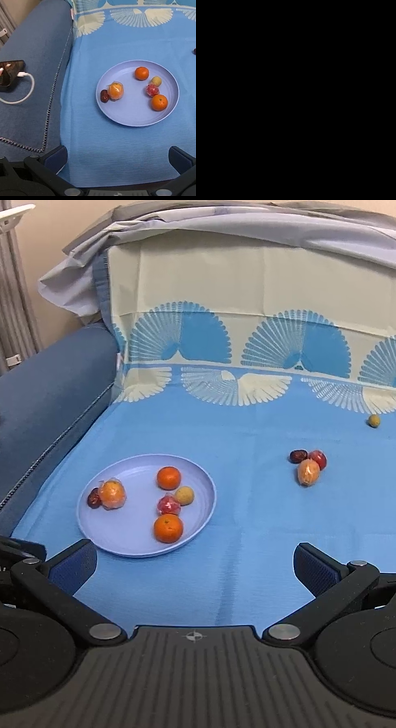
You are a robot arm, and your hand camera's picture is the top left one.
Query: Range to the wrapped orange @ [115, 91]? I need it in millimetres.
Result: 357
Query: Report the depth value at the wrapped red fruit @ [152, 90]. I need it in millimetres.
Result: 344
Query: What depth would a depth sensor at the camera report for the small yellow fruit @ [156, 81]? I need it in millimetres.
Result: 361
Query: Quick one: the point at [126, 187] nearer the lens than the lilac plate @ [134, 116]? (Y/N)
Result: Y
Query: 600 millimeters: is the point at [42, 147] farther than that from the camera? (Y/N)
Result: N
